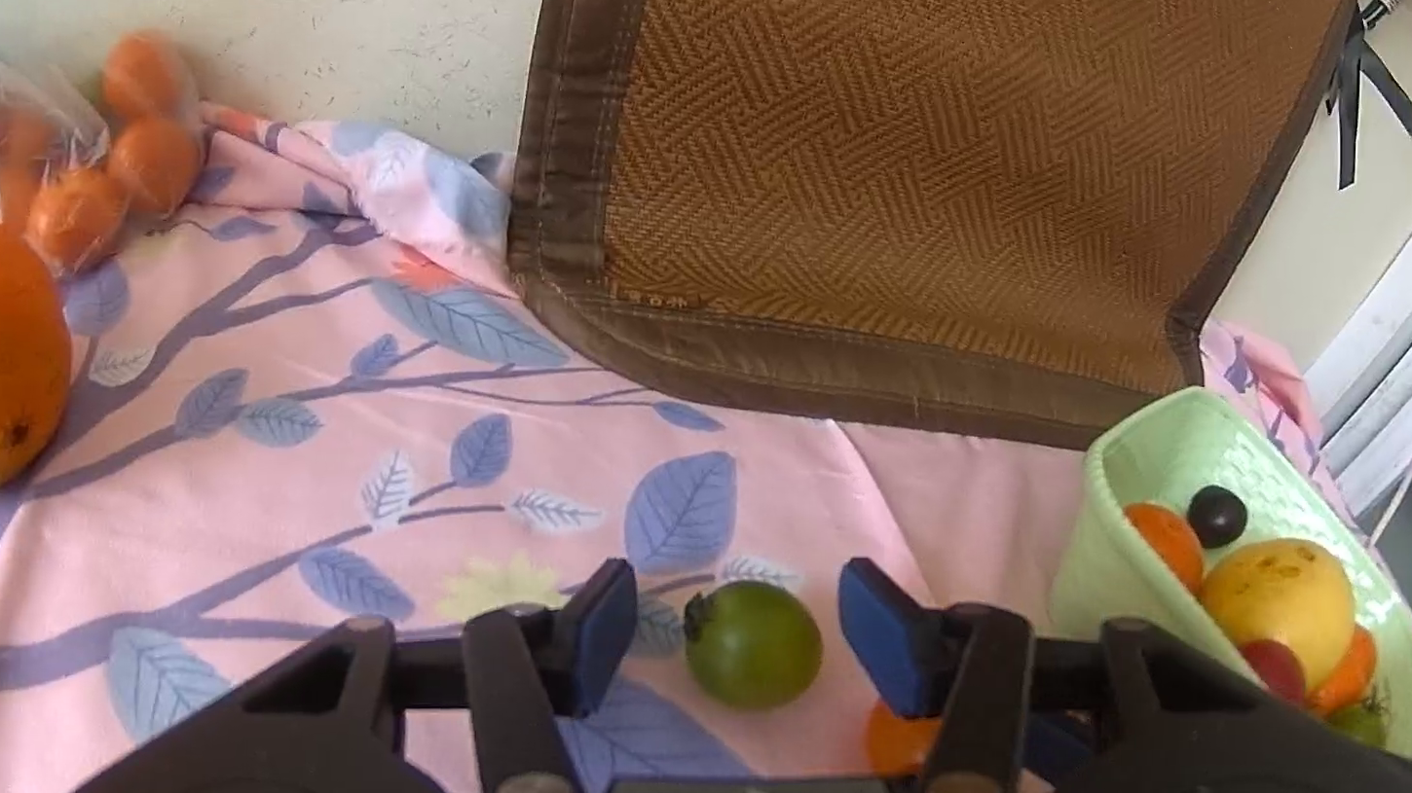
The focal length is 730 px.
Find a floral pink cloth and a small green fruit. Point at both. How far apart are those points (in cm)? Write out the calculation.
Floral pink cloth: at (343, 469), depth ≈ 15.9 cm
Small green fruit: at (754, 644), depth ≈ 14.2 cm
Difference across the image ≈ 10.6 cm
Depth difference = 15.9 − 14.2 = 1.7 cm
Straight-line distance = √(difference across the image² + depth difference²) = √(10.6² + 1.7²) = 10.7 cm
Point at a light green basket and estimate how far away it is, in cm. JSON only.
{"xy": [1180, 450], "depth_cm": 27.8}
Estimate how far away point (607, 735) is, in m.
0.138
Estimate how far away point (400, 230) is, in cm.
22.9
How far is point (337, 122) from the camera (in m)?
0.230
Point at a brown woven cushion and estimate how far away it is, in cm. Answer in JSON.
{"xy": [927, 80], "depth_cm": 25.7}
